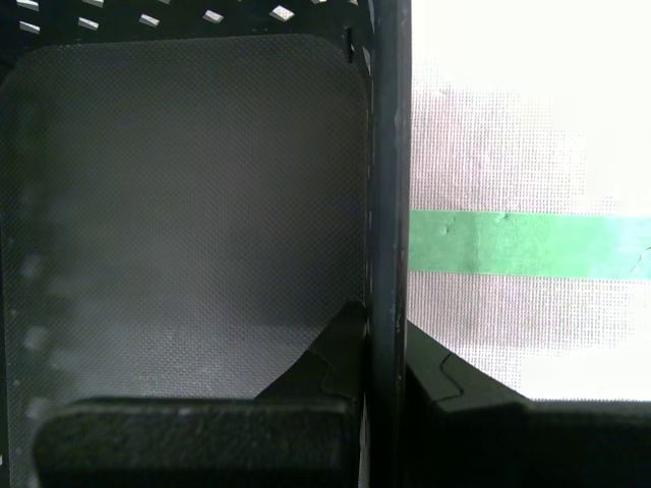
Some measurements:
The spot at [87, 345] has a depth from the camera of 13 cm.
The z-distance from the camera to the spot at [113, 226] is 12 cm.
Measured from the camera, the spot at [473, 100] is 11 cm away.
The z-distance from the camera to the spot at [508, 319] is 11 cm.
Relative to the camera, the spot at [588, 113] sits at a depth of 11 cm.
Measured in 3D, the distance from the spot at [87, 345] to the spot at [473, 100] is 14 cm.
